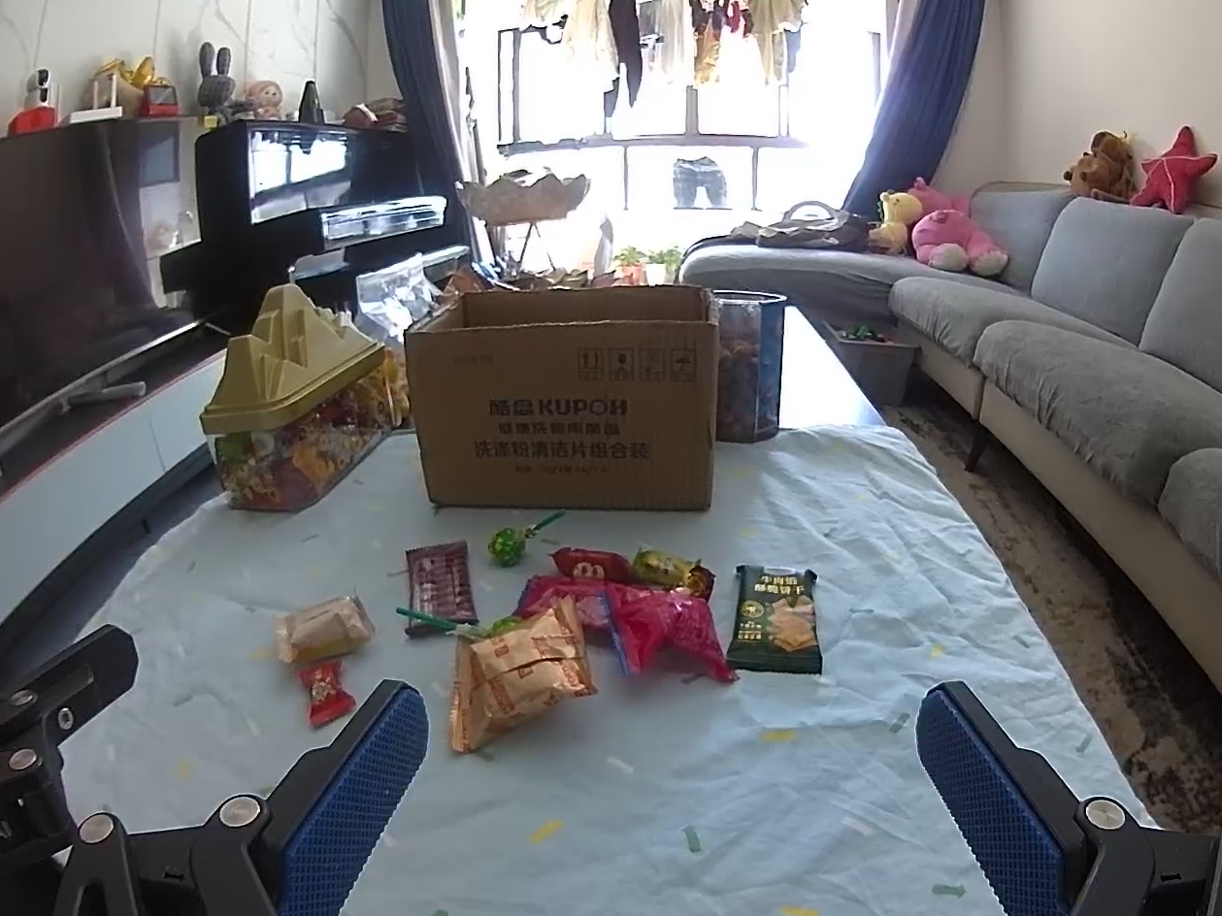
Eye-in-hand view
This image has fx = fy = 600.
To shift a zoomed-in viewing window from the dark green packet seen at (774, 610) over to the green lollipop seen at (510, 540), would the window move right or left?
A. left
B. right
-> A
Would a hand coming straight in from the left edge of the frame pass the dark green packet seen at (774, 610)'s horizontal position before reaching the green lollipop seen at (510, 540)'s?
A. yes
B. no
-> B
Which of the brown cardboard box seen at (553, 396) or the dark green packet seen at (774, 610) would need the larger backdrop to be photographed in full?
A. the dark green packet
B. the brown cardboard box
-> B
